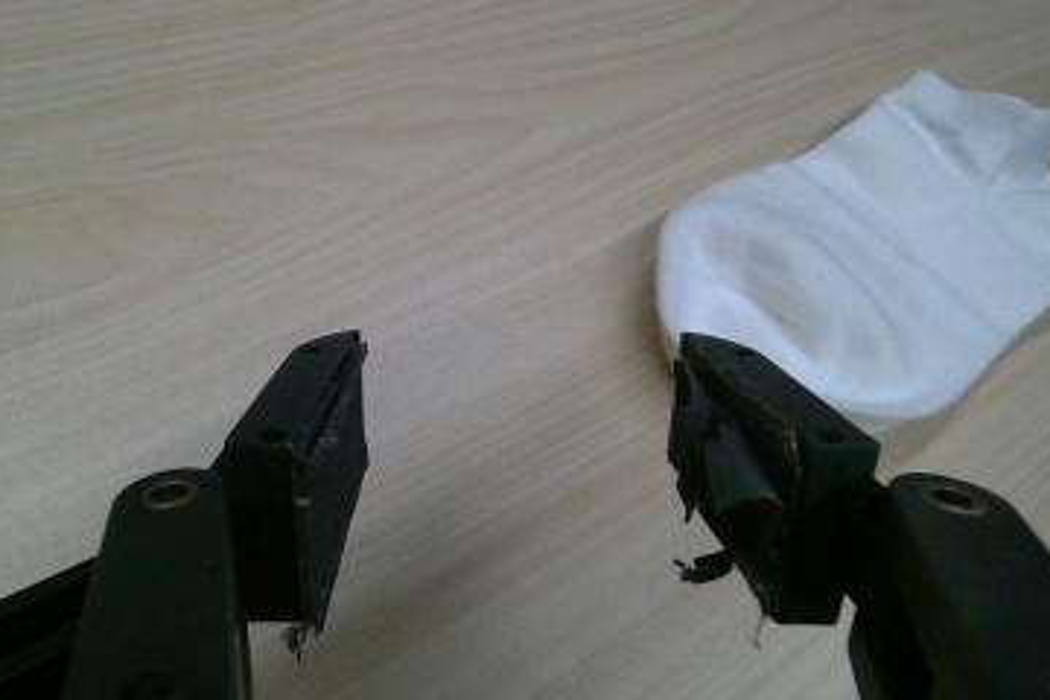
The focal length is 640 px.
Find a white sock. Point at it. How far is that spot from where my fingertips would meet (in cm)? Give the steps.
Where the fingertips would meet: pixel (520, 392), depth ≈ 11.4 cm
White sock: pixel (873, 258), depth ≈ 18.5 cm
Forward = object depth - fingertip depth = 18.5 - 11.4 = 7.1 cm
Right of the fingertips ≈ 11.0 cm
Down from the fingertips ≈ -3.5 cm
Total distance = √(forward² + right² + down²) = √(7.1² + 11.0² + (-3.5)²) = 13.6 cm
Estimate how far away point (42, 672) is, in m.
0.06
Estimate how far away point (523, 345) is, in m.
0.16
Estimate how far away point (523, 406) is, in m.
0.15
